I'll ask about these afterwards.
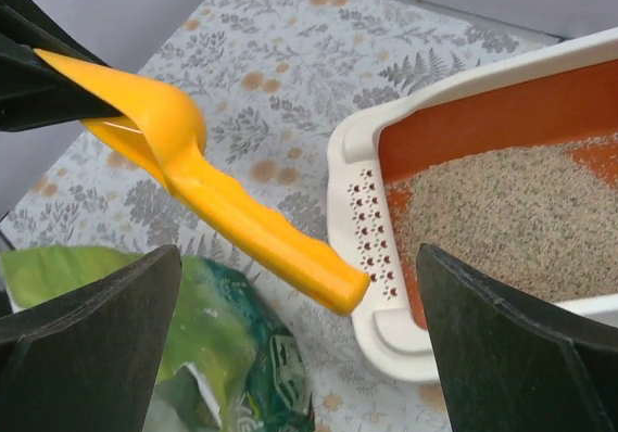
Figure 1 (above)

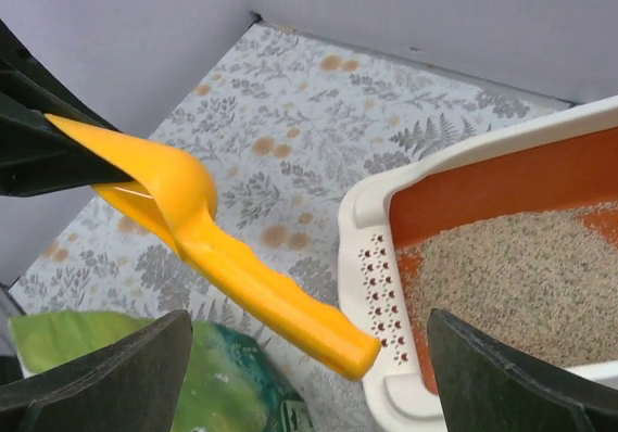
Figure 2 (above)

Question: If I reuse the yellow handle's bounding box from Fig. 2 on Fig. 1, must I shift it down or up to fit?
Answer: Up

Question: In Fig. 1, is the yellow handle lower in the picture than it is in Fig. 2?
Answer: No

